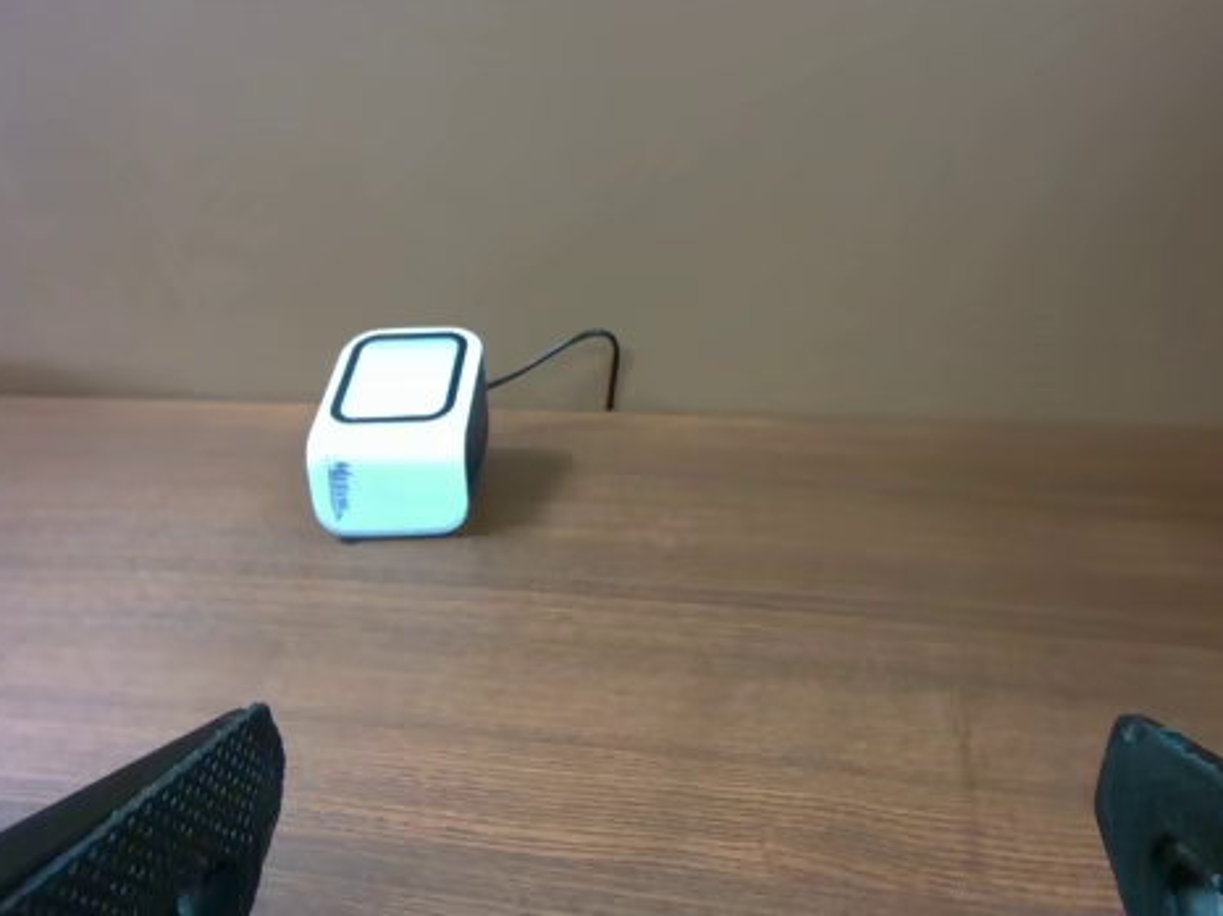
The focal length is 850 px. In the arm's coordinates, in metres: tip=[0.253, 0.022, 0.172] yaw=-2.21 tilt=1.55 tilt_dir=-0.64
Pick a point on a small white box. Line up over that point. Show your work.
Small white box: at (397, 439)
Where the gripper would land: below the image
Gap right in the image ~ -0.167 m
Gap up in the image ~ 0.353 m
Image right, in the arm's axes = (cos(yaw), sin(yaw)) = (cos(-2.21), sin(-2.21)) = (-0.597, -0.803)
Image up, in the arm's axes = (-sin(yaw), cos(yaw)) = (0.803, -0.597)
Move = gap right * image right + gap up * image up = -0.167 * (-0.597, -0.803) + 0.353 * (0.803, -0.597) = (0.383, -0.077) m
New position = tip + move = (0.253, 0.022) + (0.383, -0.077) = (0.636, -0.055) m
Distance to move = sqrt(0.383**2 + (-0.077)**2) = 0.391 m
Lined up to begin with (within 0.02 m)? 0.391 >= 0.02, so no
